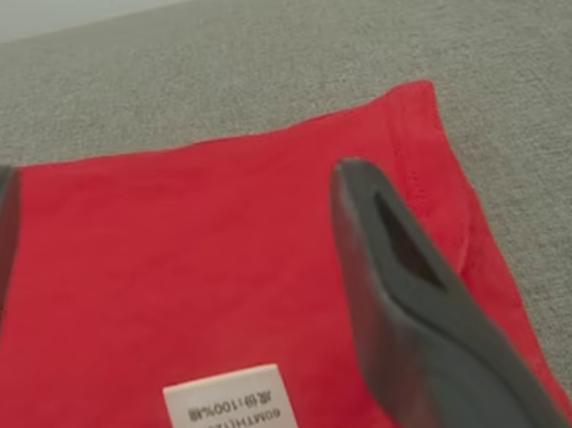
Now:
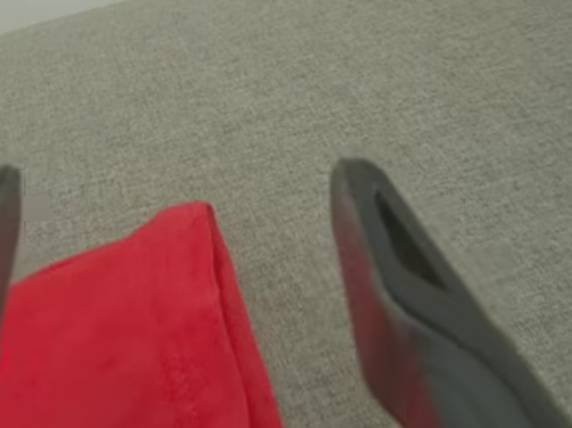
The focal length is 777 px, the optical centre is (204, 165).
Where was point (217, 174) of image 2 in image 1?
[428, 80]
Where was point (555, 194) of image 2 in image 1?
out of view
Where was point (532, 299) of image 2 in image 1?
out of view
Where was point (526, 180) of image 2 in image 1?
out of view
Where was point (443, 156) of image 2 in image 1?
out of view
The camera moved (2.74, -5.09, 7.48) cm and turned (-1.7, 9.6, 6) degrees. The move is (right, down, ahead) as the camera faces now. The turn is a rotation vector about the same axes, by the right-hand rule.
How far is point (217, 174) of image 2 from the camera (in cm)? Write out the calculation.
Same point in image 1: (428, 80)
Lens distortion: small
Corrected for the turn = (428, 80) rotated by (1.7, -9.6, -6) degrees = (282, 44)
Parallax in y = 44 − 174 = -130 px
Pixels from centre = 44 − 165 = -121 px
Depth = (focal length × move down − pixels from centre × move ahead) / parallax = (777 × (-5.09) − (-121) × 7.48) / (-130) = (-3954.93 − (-905.08)) / (-130) = -3049.85 / (-130) = 23.5 cm
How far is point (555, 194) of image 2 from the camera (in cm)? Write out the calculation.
Same point in image 1: out of view, so can't triangulate
Depth by eye ≈ 20.4 cm
